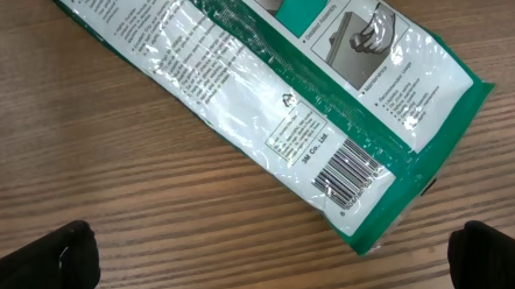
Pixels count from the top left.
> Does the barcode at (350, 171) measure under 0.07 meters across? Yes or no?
Yes.
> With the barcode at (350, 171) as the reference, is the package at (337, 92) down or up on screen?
Up.
